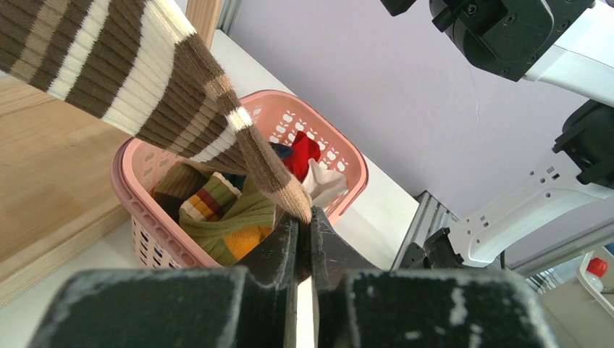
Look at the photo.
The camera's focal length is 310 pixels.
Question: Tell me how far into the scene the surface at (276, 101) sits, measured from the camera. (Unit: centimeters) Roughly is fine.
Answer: 46 centimeters

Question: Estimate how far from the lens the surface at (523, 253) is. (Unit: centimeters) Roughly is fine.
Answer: 77 centimeters

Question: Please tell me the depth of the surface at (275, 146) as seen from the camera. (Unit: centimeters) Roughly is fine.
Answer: 41 centimeters

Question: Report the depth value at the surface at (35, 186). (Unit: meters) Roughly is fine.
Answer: 0.38 meters

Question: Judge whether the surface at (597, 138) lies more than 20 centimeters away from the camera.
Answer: Yes

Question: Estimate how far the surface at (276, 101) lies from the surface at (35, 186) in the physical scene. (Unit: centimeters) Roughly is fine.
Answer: 32 centimeters

